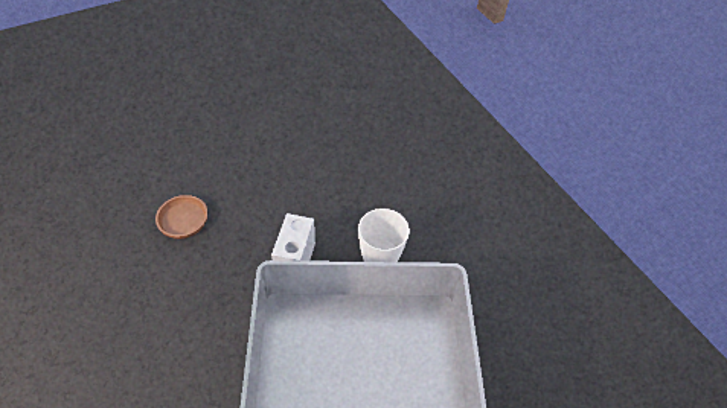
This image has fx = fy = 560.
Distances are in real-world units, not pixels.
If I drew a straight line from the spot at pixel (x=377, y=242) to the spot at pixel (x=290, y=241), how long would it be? 12.5 centimetres
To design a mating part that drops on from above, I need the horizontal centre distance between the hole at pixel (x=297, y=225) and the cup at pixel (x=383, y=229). 10.5 centimetres
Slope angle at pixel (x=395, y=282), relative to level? 90°
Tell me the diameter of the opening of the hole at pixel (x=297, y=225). 1.7 centimetres
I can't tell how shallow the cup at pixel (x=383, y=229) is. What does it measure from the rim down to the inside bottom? 5.7 centimetres
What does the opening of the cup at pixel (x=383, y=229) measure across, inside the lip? 5.9 centimetres
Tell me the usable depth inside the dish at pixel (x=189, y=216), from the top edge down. 1.0 centimetres
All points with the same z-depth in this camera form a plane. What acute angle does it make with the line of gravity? 53°
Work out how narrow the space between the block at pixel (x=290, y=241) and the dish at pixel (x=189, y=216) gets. 11.3 centimetres
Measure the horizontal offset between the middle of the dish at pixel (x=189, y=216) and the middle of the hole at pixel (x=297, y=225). 16.6 centimetres
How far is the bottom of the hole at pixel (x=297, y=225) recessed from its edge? 0.3 centimetres
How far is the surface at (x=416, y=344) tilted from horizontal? 0°
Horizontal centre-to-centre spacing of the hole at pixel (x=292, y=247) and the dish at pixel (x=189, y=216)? 17.3 centimetres
